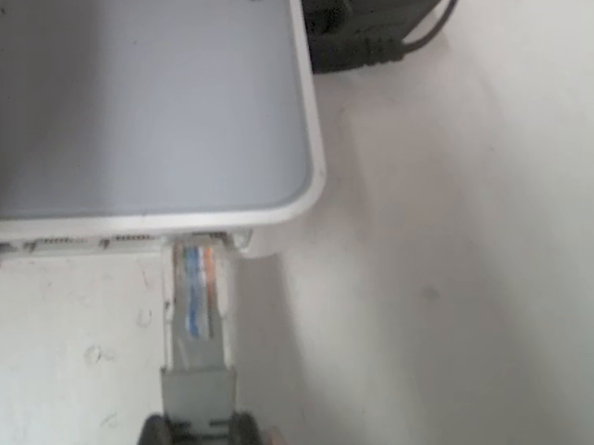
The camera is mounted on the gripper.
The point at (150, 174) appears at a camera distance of 9.4 centimetres.
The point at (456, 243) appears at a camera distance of 17.5 centimetres.
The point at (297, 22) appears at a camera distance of 11.1 centimetres.
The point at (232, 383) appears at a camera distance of 9.6 centimetres.
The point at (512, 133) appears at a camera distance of 19.3 centimetres.
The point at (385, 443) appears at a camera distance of 15.3 centimetres.
